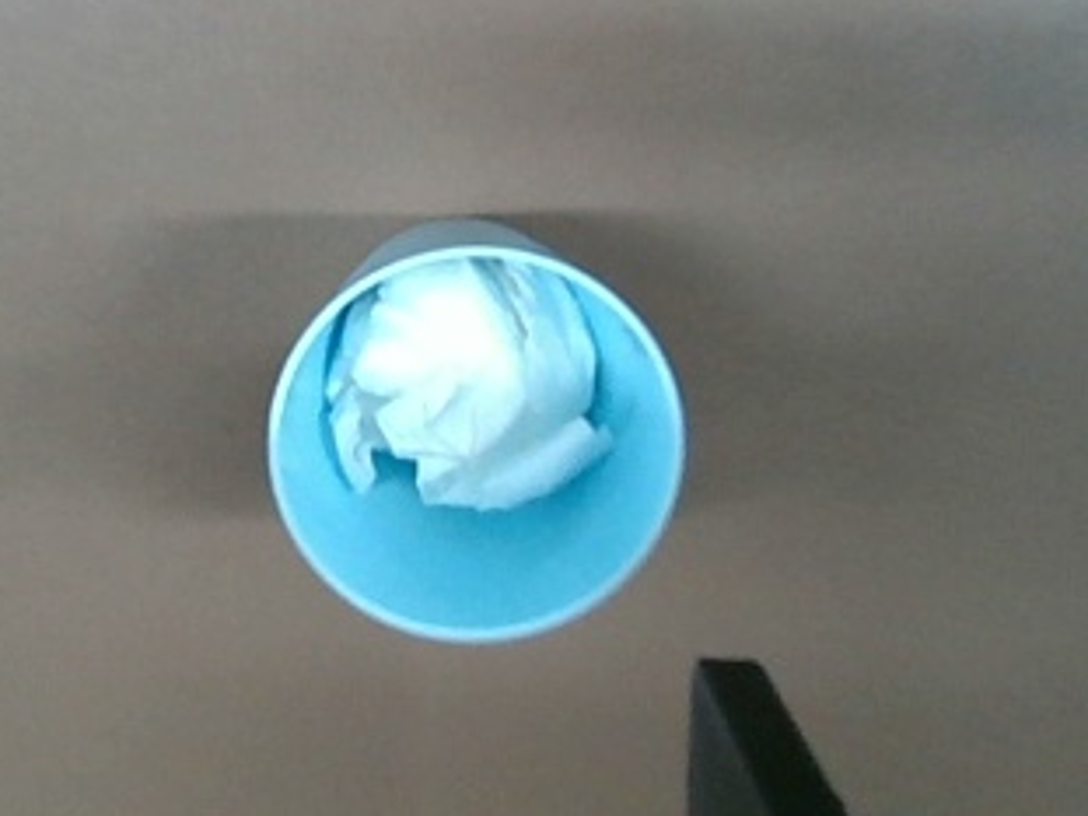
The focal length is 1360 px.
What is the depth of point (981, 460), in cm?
33.6
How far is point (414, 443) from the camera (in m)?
0.294
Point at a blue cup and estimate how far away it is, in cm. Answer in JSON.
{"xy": [449, 572], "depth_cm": 27.7}
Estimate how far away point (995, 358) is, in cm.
33.1
